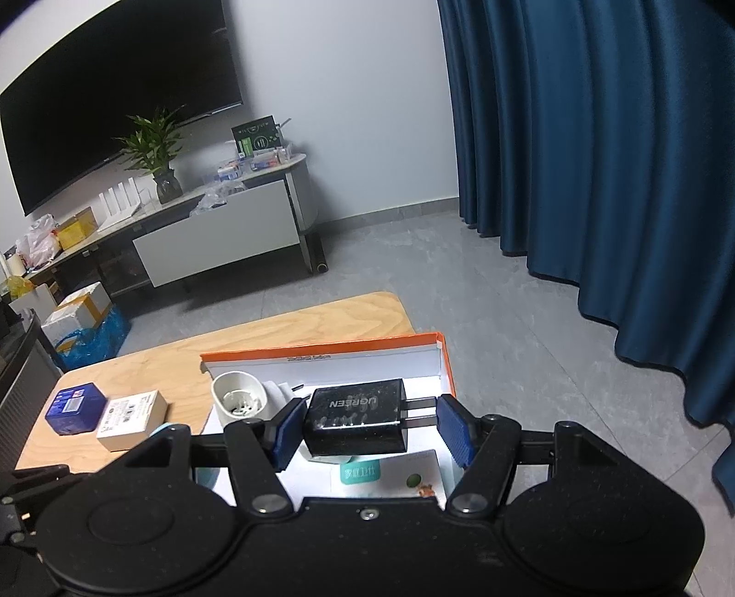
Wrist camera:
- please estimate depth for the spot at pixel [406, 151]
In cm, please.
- 143.0 cm or so.
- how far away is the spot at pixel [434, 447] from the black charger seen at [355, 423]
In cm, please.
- Approximately 14.0 cm.
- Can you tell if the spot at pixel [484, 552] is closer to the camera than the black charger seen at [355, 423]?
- yes
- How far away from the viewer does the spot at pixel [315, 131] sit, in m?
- That's 1.321 m.
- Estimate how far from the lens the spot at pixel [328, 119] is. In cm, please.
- I'd estimate 129.7 cm.
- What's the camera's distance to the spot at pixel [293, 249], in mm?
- 1549 mm, roughly.
